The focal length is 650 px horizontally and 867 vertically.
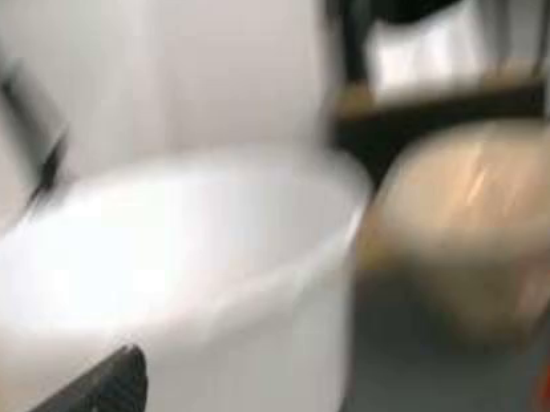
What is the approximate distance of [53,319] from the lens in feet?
1.526

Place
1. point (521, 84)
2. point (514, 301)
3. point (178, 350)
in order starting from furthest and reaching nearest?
point (521, 84), point (514, 301), point (178, 350)

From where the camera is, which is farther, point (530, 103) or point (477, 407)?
point (530, 103)

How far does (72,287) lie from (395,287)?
239mm

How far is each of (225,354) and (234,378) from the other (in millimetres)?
12

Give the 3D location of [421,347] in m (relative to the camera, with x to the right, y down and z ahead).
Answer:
(0.099, 0.071, 0.422)

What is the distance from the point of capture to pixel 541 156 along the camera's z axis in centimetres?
49.2

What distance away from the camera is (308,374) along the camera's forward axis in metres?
0.321

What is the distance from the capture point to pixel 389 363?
413mm

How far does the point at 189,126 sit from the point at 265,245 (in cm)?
32.2

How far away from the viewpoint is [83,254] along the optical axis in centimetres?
47.7

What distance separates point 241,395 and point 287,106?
0.482m

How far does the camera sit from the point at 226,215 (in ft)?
1.578

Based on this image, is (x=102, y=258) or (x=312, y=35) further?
(x=312, y=35)

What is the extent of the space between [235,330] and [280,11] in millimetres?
490

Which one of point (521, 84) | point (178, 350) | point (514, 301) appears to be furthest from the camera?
point (521, 84)

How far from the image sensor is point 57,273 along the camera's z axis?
0.470m

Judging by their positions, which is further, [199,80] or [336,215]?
[199,80]

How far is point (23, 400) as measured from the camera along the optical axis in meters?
0.310

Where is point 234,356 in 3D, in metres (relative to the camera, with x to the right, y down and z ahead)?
(-0.017, 0.050, 0.285)

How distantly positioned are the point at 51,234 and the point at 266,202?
149 millimetres

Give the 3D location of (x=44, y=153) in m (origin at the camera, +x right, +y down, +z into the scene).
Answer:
(-0.209, -0.034, 0.628)

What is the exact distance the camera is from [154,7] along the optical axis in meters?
0.731
